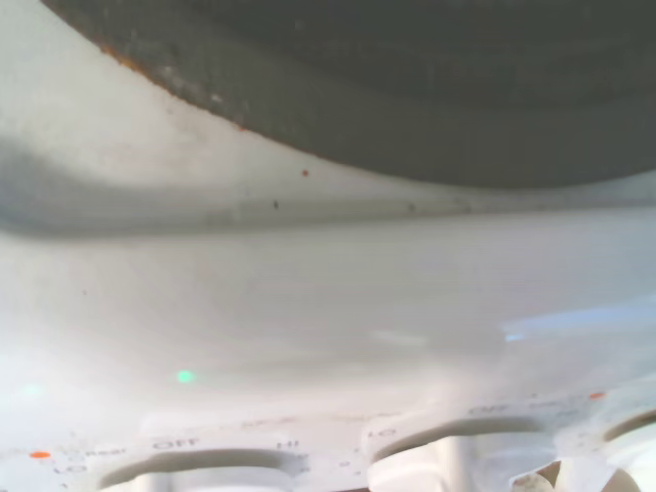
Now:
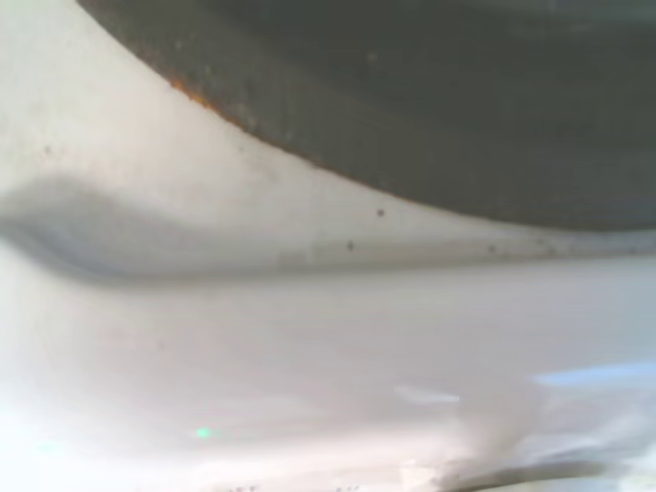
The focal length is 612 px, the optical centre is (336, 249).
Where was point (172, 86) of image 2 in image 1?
[102, 52]
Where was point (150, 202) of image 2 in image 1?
[80, 162]
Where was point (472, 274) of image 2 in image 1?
[386, 228]
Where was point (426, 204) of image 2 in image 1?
[348, 164]
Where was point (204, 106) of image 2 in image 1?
[132, 70]
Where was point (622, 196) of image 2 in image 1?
[533, 155]
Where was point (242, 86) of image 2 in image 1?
[167, 50]
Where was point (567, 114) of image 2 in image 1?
[483, 78]
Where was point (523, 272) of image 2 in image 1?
[435, 226]
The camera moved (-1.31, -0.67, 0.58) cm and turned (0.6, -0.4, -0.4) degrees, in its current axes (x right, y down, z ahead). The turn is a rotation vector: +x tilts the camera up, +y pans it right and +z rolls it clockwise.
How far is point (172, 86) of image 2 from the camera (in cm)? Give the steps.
Match in image 1: (102, 52)
Lens distortion: small
Without the rotation = (102, 52) rotated by (-0.6, 0.4, 0.4) degrees = (109, 58)
Disparity in x = 109 - 172 = -63 px
Pixels from centre = 109 - 336 = -227 px
Depth = (focal length · move right - pixels from centre · move ahead) / disparity = (612 · (-1.31) - (-227) · 0.58) / (-63) = (-801.72 - (-131.66)) / (-63) = -670.06 / (-63) = 10.6 cm
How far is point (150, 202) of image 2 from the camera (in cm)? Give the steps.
Match in image 1: (80, 162)
Lens distortion: small
Without the rotation = (80, 162) rotated by (-0.6, 0.4, 0.4) degrees = (86, 167)
Disparity in x = 86 - 150 = -64 px
Pixels from centre = 86 - 336 = -250 px
Depth = (focal length · move right - pixels from centre · move ahead) / disparity = (612 · (-1.31) - (-250) · 0.58) / (-64) = (-801.72 - (-145)) / (-64) = -656.72 / (-64) = 10.3 cm
